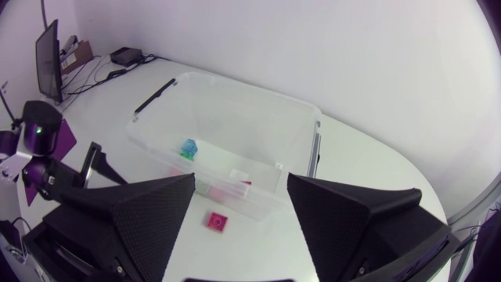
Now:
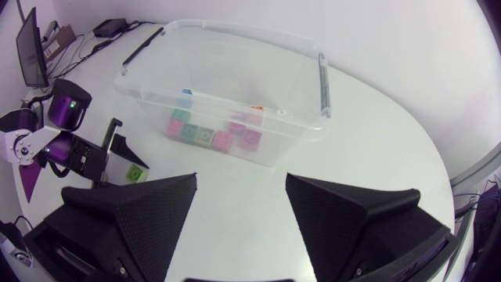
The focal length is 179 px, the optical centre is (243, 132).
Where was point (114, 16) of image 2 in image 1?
[131, 45]
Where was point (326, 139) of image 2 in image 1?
hidden
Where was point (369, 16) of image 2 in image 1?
[371, 71]
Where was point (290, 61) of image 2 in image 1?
[288, 124]
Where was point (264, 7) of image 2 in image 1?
[273, 60]
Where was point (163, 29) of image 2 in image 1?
[174, 80]
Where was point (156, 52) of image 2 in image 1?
[166, 103]
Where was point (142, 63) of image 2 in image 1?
[152, 112]
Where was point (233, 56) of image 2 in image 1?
[237, 113]
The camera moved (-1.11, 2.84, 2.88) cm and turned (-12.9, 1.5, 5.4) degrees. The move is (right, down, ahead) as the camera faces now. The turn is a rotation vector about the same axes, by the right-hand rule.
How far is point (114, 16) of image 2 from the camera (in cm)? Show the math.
Same point in image 1: (131, 45)
Lens distortion: too large to triangulate
Estimated depth ≈ 66.4 cm
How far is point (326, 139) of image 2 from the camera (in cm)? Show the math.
Same point in image 1: hidden, so can't triangulate
Estimated depth ≈ 35.9 cm
